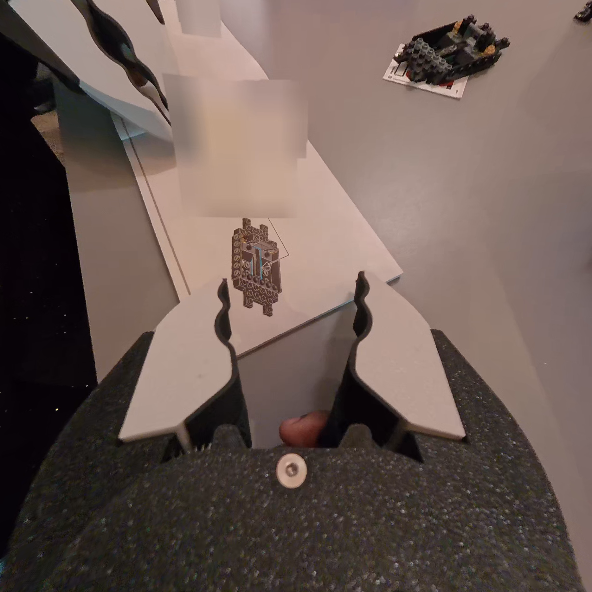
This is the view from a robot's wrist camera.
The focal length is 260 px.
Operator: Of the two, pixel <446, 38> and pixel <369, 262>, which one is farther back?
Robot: pixel <446, 38>
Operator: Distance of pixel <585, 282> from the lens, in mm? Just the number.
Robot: 152
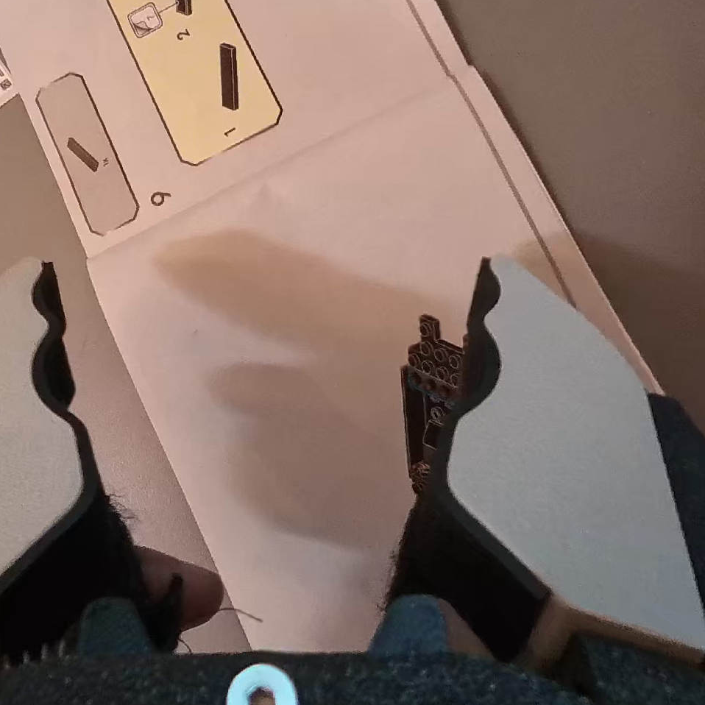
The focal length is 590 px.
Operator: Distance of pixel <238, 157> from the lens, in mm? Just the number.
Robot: 173
